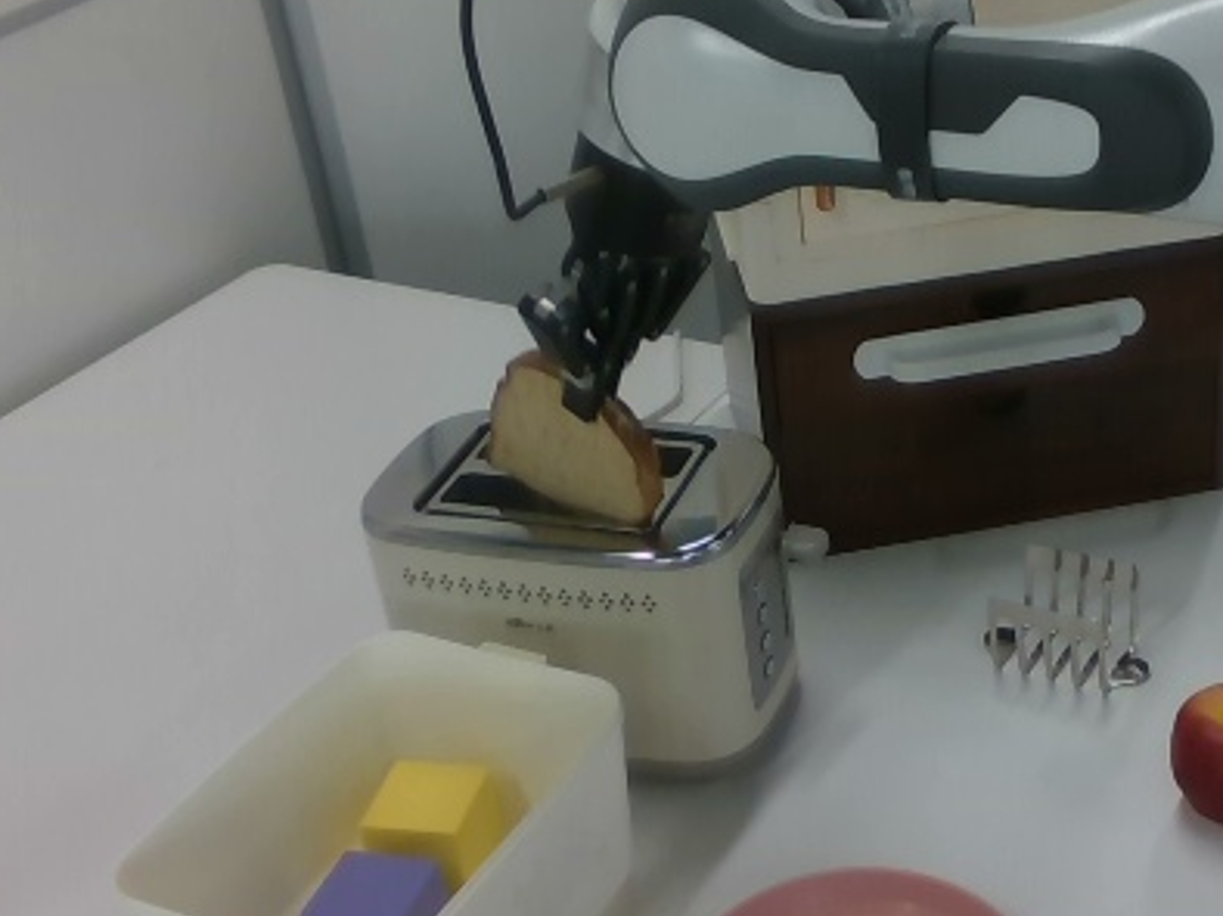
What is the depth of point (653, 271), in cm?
99.1
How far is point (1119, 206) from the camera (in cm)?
69.5
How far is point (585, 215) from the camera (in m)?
0.941
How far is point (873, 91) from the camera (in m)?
0.713
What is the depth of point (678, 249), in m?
0.951
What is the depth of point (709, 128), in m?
0.748
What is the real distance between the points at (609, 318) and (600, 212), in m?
0.071
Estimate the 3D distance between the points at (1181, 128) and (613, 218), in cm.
34.8
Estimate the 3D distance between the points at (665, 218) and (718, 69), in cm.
19.9
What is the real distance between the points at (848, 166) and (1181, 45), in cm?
13.6
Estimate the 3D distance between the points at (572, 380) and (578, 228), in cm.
10.7
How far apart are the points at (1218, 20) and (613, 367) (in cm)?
45.2
